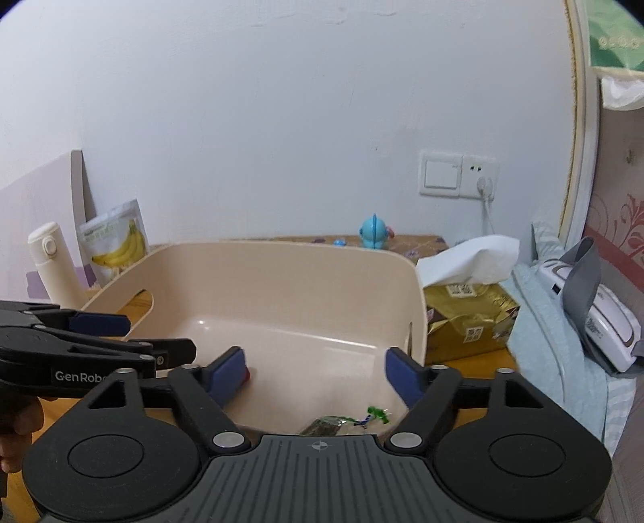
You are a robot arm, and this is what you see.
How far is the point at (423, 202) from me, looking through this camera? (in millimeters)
~576 mm.
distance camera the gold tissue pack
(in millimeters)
~281 mm.
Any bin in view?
Yep.
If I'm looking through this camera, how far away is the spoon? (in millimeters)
This photo doesn't show any spoon.
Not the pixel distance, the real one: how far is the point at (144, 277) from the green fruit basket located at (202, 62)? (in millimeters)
I can't tell, because I don't see any green fruit basket.
